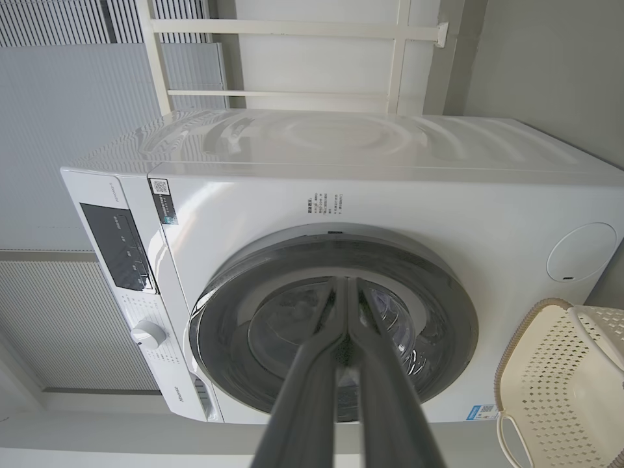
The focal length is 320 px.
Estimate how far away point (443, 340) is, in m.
0.496
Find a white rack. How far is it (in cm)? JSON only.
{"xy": [397, 31], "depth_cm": 96.6}
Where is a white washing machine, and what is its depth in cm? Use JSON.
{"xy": [244, 203], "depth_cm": 40.7}
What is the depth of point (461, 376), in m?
0.617
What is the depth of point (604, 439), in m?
0.488
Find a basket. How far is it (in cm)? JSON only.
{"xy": [605, 395], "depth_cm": 49.6}
